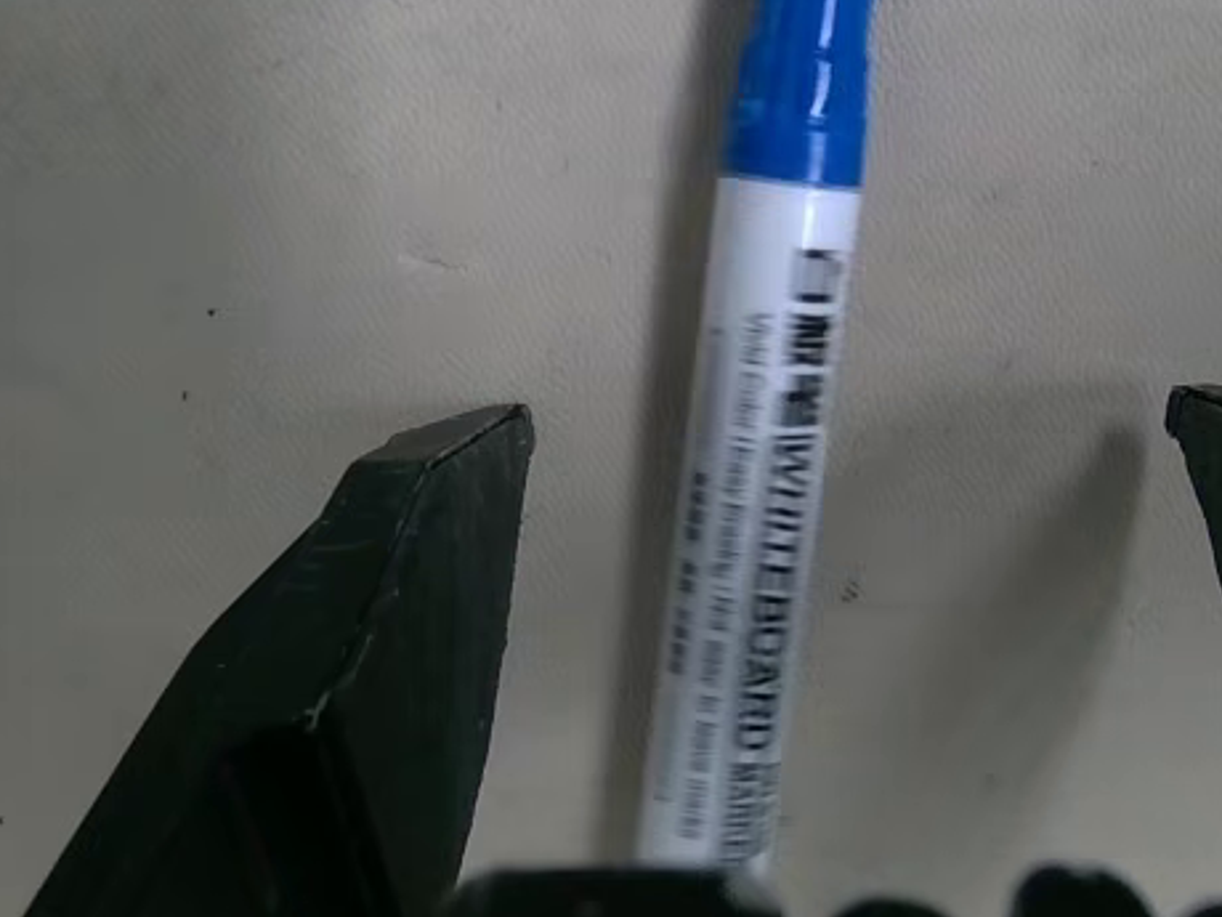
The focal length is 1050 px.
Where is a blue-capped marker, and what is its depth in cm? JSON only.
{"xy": [769, 466], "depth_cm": 10.4}
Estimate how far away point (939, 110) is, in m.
0.104
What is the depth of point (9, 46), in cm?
9.7
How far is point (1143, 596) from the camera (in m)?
0.117
